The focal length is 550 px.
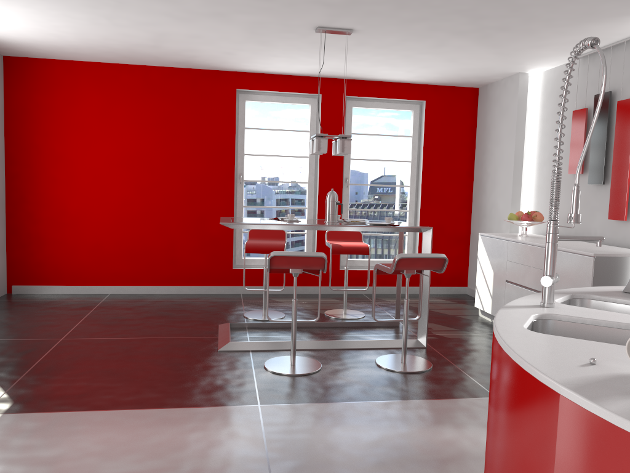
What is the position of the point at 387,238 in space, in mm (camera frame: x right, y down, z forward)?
(924, 19, 6912)

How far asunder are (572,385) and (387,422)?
2014mm

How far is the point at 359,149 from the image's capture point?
675 centimetres

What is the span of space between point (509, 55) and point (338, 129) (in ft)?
7.00

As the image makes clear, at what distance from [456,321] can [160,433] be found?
3487 millimetres

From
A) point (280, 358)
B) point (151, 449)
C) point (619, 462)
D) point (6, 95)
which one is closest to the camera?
point (619, 462)

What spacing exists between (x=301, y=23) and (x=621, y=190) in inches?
117

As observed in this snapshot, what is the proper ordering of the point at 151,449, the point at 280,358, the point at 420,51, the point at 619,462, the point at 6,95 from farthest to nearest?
1. the point at 6,95
2. the point at 420,51
3. the point at 280,358
4. the point at 151,449
5. the point at 619,462

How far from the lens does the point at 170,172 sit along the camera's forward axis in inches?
247

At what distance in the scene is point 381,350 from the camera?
4.41 metres

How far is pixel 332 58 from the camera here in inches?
217

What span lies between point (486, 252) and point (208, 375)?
3175 millimetres

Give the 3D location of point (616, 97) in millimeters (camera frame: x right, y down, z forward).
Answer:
(2599, -1203, 4709)

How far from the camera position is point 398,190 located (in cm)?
688

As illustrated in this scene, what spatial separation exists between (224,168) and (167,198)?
29.2 inches

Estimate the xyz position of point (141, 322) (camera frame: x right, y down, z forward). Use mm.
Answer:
(-1605, 793, 5039)

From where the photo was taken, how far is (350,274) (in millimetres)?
6746

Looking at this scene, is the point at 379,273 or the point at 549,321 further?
the point at 379,273

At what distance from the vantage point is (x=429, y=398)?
3411mm

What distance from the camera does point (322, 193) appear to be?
6.60 m

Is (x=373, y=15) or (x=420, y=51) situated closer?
(x=373, y=15)

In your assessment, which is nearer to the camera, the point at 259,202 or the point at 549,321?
the point at 549,321

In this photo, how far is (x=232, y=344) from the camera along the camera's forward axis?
14.1 feet
